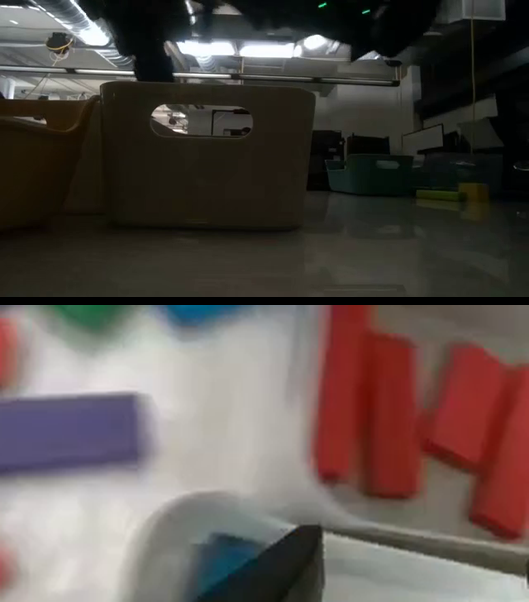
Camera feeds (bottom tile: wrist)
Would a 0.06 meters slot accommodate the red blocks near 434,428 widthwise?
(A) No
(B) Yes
(B)

